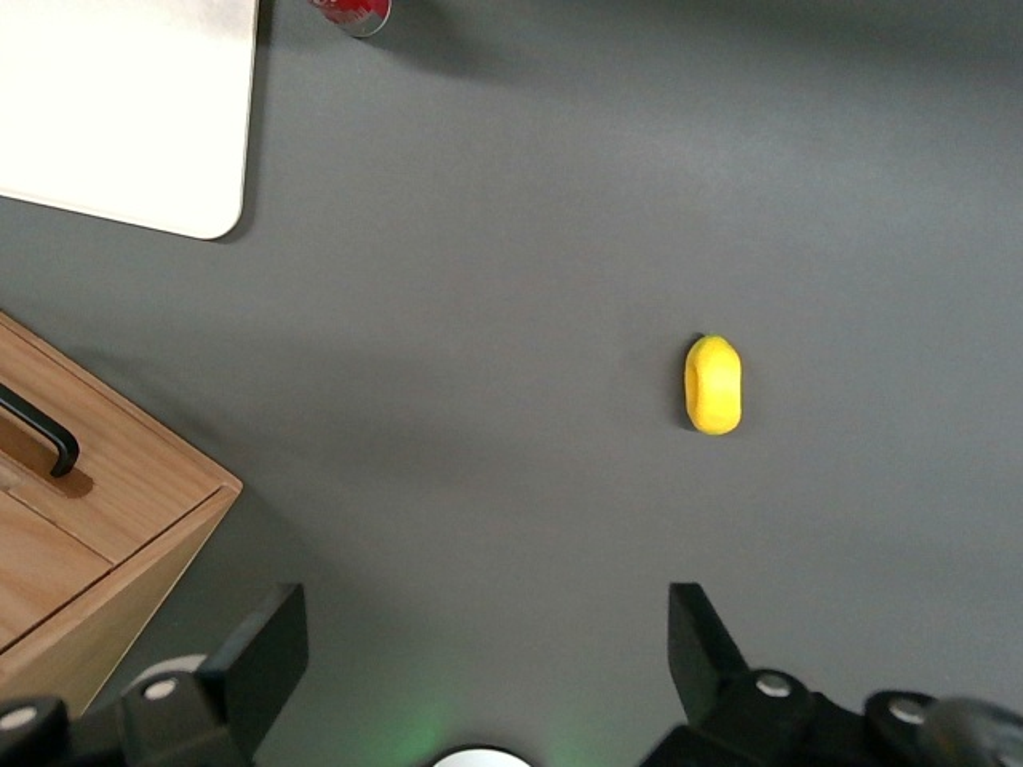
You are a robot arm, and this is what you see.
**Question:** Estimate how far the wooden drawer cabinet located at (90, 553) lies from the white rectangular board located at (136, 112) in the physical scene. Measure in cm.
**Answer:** 35.5 centimeters

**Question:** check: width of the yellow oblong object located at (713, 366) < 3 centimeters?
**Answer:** no

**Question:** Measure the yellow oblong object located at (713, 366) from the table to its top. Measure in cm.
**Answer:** 5.1 centimeters

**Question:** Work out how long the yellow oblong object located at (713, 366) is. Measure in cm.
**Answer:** 8.1 centimeters

